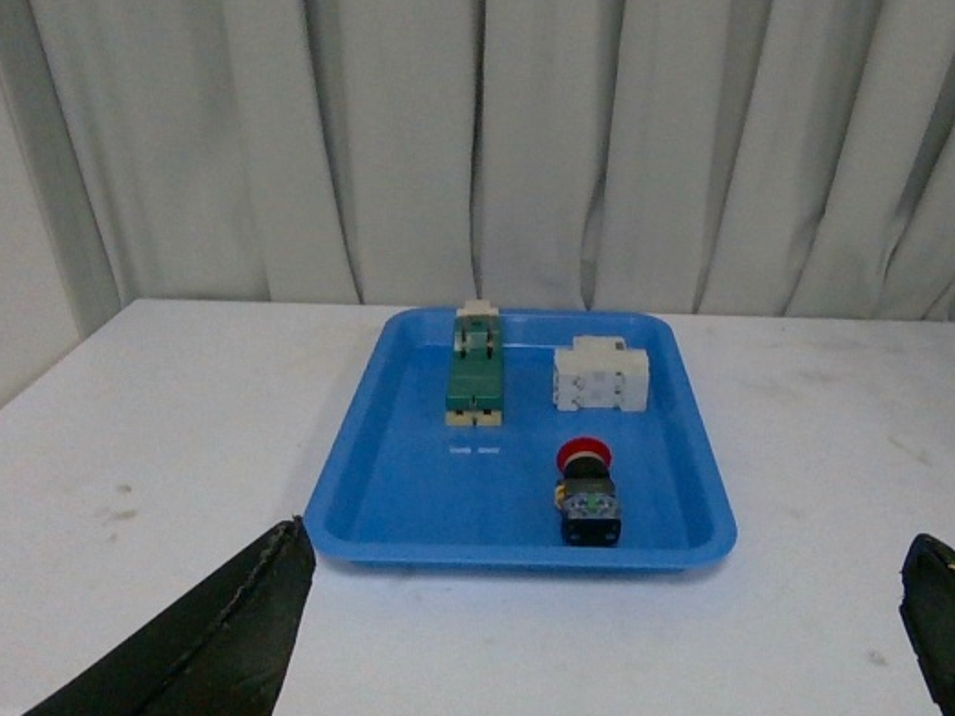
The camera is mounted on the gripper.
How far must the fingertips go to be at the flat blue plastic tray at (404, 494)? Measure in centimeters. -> Roughly 42.9 cm.
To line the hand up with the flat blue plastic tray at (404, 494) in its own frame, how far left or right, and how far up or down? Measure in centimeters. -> Left 9.6 cm, down 26.1 cm.
